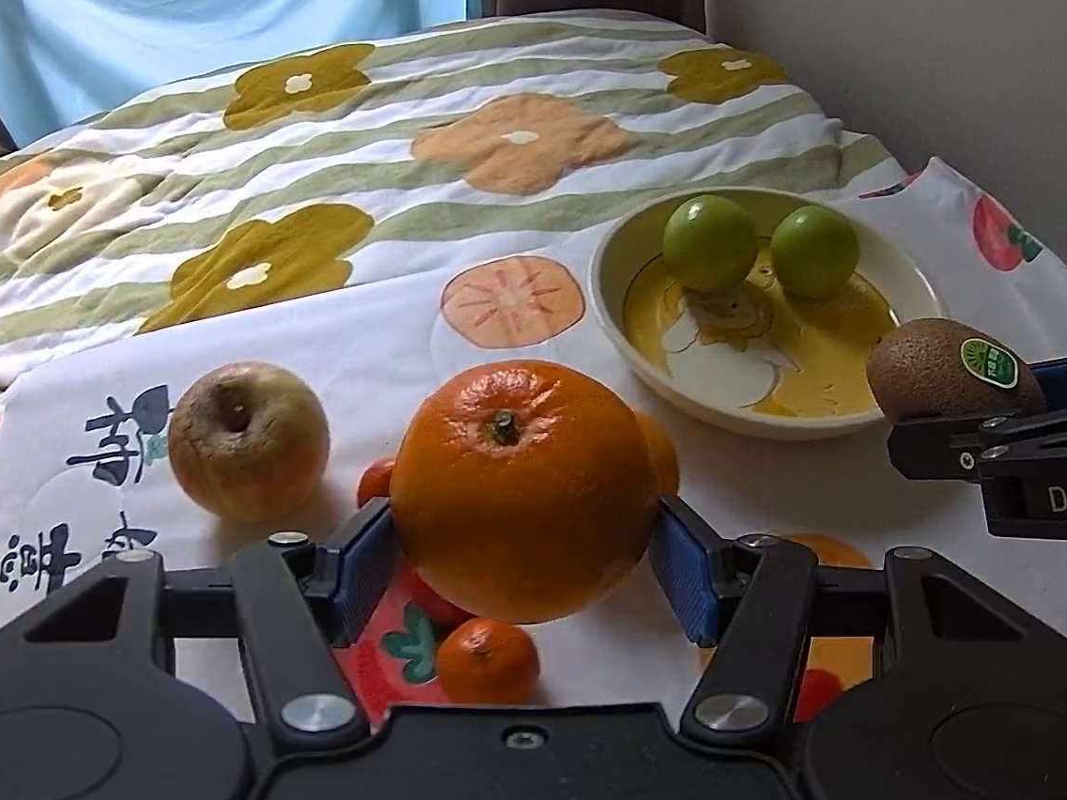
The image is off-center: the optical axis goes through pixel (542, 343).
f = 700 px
**Question:** Relative to the camera, what is the 3D location of the wrinkled brownish apple? Give three values in centimetres along the axes x right, y down, z forward.
**Answer:** [-11.3, 3.4, 26.9]

**Question:** I need the 3D location of the kiwi in the camera's coordinate frame (x right, y down, z forward). What is it in centimetres?
**Answer:** [12.1, 0.5, 18.4]

